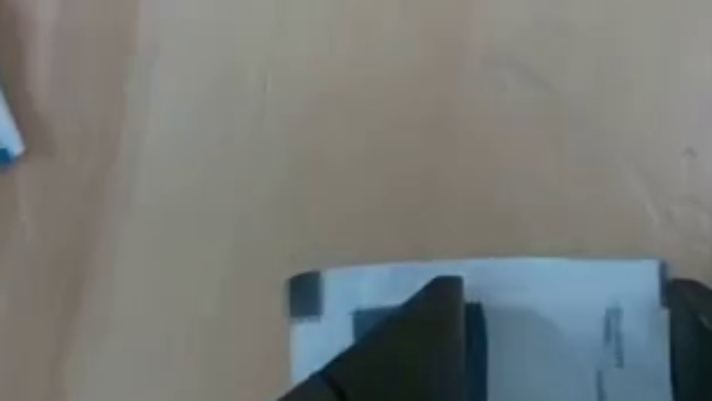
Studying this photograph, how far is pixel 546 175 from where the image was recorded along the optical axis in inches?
4.19

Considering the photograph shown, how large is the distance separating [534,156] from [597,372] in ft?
0.10

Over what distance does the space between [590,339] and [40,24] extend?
0.315ft

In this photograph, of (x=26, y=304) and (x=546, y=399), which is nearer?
(x=546, y=399)

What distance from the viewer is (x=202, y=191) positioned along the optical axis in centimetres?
12.0

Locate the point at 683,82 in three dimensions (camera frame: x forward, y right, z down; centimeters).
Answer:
(10.1, 4.7, -1.7)

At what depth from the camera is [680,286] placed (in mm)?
98

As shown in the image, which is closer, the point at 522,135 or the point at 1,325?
the point at 522,135

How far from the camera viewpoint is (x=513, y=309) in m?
0.11

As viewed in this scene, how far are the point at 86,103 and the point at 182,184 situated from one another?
0.02 m

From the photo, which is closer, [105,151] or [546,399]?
[546,399]

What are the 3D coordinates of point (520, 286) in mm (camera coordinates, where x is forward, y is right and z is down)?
(107, 24, 12)

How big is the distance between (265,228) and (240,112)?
0.059 ft

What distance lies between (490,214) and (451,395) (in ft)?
0.09

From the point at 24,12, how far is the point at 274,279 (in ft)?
0.19

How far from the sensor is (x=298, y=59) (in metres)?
0.12

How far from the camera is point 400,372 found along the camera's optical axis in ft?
0.25

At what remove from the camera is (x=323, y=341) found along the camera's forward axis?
4.51 inches

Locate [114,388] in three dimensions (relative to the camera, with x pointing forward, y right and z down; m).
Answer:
(0.123, -0.036, 0.028)

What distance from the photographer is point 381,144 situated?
0.11 m

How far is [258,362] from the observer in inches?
4.63
